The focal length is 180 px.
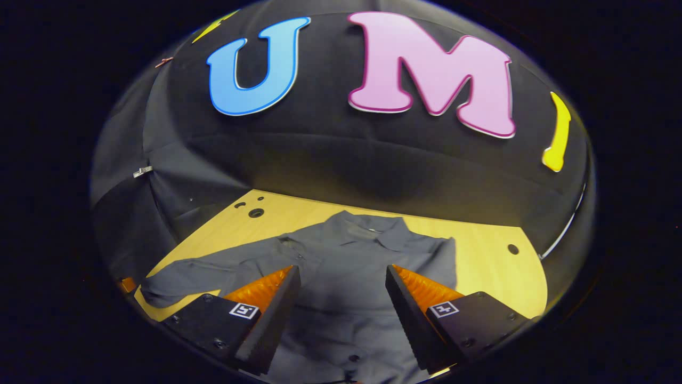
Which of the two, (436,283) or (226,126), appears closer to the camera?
(436,283)

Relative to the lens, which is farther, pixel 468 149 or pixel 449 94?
pixel 468 149

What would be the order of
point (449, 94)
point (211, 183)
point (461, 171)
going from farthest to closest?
point (211, 183), point (461, 171), point (449, 94)

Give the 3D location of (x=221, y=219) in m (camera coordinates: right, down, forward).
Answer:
(-0.380, 0.082, 0.438)

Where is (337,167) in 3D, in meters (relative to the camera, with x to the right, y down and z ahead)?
(-0.010, -0.080, 0.413)

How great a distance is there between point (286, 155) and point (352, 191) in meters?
0.21

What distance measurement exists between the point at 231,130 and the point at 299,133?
8.89 inches

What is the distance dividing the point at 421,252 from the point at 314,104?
1.449 ft

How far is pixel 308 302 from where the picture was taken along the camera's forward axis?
0.24 meters

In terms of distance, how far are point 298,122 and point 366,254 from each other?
0.37 m

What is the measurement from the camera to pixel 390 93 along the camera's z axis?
251 mm

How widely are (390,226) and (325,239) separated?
175 mm

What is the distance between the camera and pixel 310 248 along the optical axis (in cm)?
36.9

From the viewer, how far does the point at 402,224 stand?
1.420ft

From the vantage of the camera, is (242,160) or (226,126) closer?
(226,126)

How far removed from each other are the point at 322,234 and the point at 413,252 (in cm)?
22.6

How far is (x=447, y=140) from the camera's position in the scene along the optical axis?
0.29 metres

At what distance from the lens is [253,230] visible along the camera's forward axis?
16.20 inches

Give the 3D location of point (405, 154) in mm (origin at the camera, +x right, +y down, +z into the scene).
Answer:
(137, -102, 342)

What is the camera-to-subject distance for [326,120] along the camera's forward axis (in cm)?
32.4

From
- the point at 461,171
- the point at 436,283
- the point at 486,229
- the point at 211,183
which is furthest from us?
the point at 211,183

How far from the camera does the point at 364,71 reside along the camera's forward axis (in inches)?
9.04

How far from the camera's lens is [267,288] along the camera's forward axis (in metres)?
0.10
